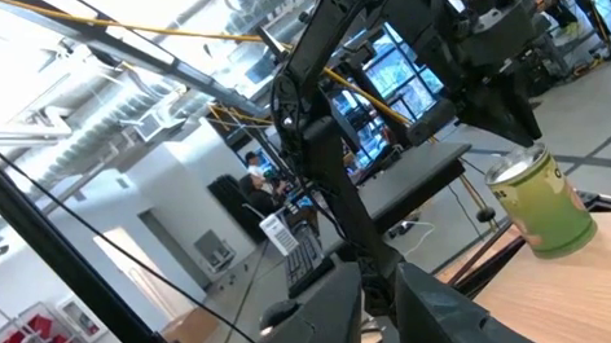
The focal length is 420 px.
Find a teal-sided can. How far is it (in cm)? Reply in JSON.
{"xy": [528, 183], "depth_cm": 40.3}
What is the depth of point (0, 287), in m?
3.449
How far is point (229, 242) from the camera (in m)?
5.183
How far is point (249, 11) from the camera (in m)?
4.449
